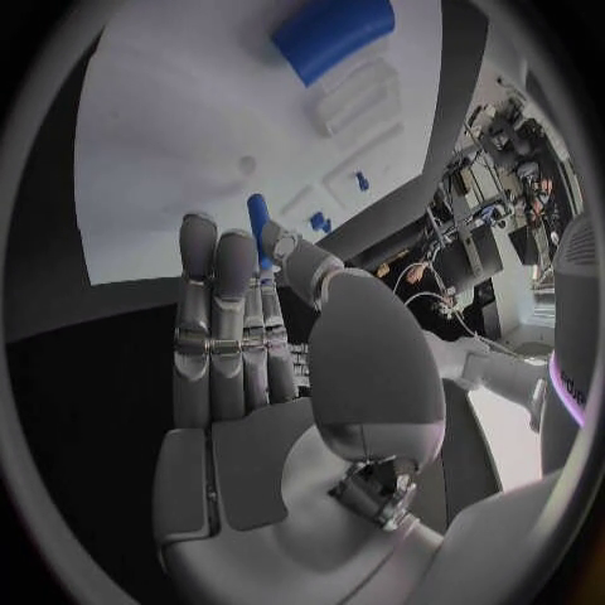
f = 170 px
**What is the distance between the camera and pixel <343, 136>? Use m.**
0.137 m.

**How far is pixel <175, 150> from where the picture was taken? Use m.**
That's 0.085 m.

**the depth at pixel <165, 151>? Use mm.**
It's 82 mm away.

